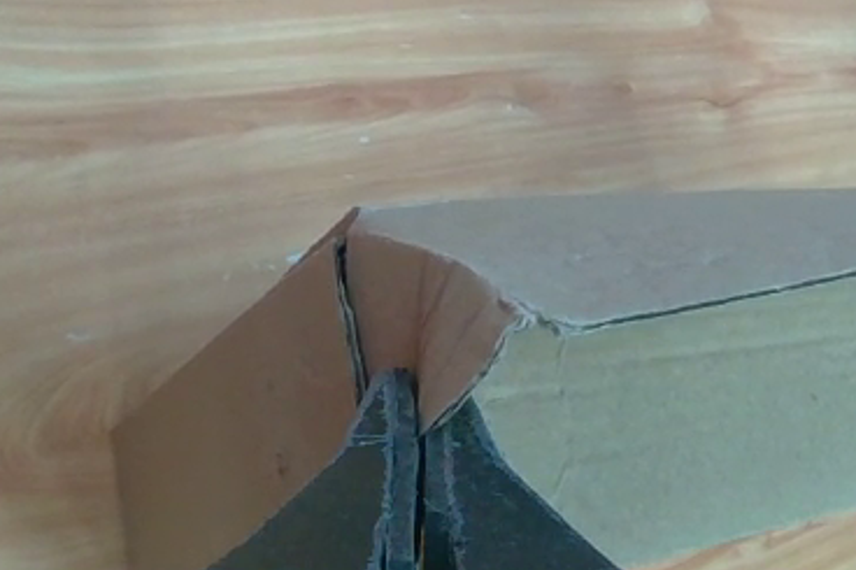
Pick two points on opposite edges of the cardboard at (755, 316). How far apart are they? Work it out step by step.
Real size ≈ 6.5 cm
Edges: (752, 191), (761, 528)
Size in the image = √((761 - 752)² + (528 - 191)²) = 337 px
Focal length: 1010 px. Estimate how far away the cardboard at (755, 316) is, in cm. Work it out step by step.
Depth = focal length × real size / size in the image = 1010 × 6.5 / 337 = 19.5 cm
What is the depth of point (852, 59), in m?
0.527
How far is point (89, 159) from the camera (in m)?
0.325
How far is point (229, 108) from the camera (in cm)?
35.2
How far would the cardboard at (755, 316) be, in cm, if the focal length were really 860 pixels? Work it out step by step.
Depth = focal length × real size / size in the image = 860 × 6.5 / 337 = 16.6 cm
